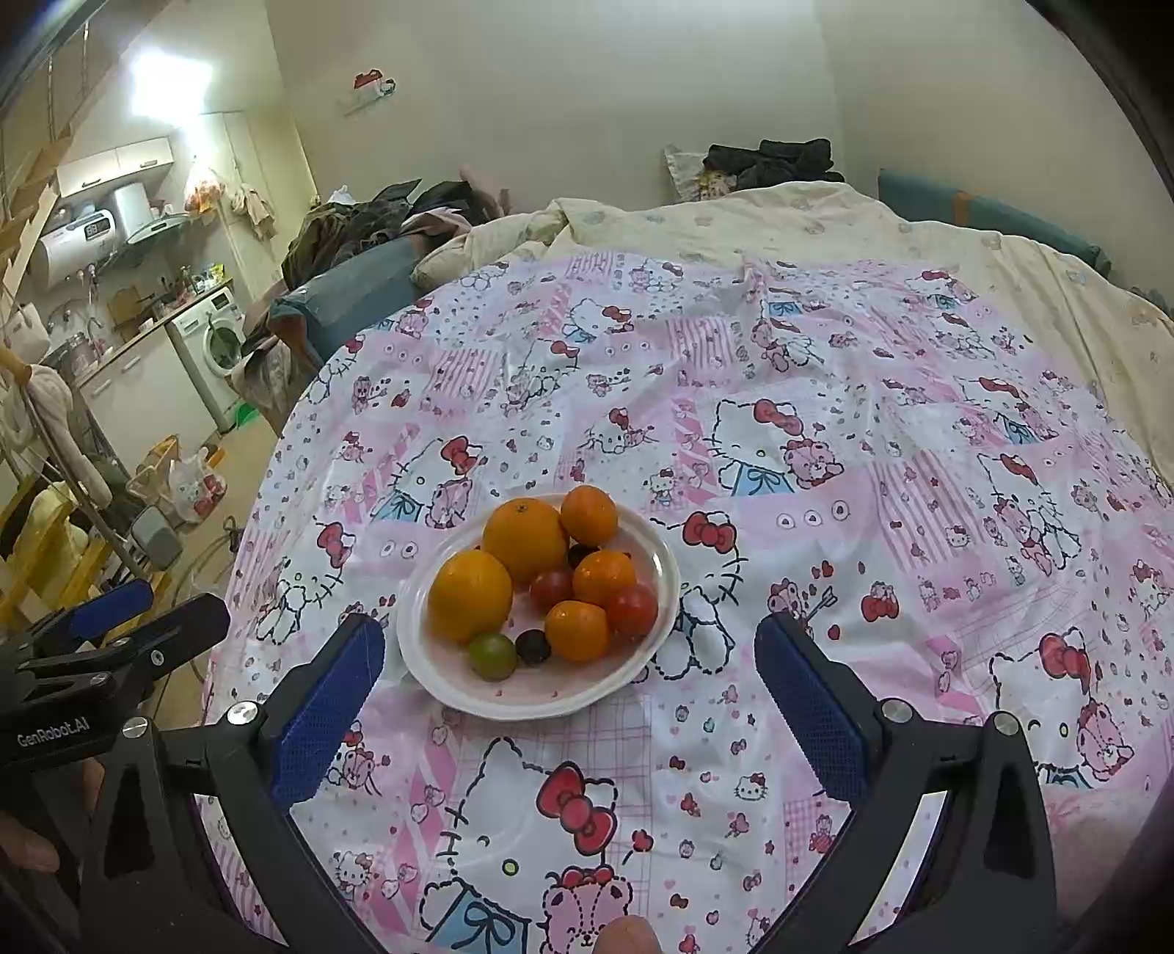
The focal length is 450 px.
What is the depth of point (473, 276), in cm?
73.9
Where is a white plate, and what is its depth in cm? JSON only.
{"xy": [556, 687], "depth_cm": 26.3}
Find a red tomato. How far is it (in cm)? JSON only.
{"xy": [633, 607], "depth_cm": 26.0}
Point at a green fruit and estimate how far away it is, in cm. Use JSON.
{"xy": [491, 650], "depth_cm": 27.4}
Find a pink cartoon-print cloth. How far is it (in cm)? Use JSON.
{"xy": [853, 448], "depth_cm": 32.4}
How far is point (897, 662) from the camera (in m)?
0.21
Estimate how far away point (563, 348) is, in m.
0.57
